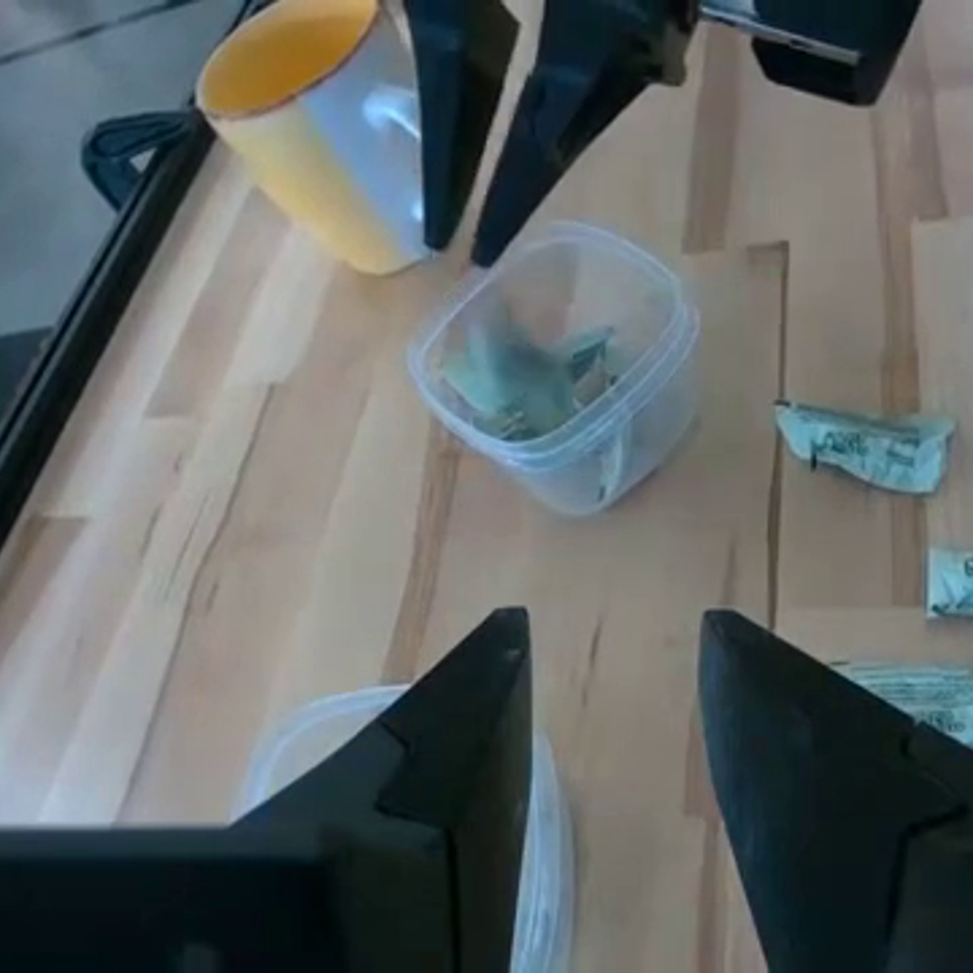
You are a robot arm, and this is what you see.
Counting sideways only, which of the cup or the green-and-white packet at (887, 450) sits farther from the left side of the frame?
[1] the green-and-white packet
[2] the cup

[1] the green-and-white packet

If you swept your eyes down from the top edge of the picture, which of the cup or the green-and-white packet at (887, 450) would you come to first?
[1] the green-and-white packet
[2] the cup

[2] the cup

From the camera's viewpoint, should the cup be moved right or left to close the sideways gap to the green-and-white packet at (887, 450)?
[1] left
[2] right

[2] right

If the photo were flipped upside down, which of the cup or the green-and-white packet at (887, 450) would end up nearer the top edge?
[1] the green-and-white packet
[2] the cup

[1] the green-and-white packet

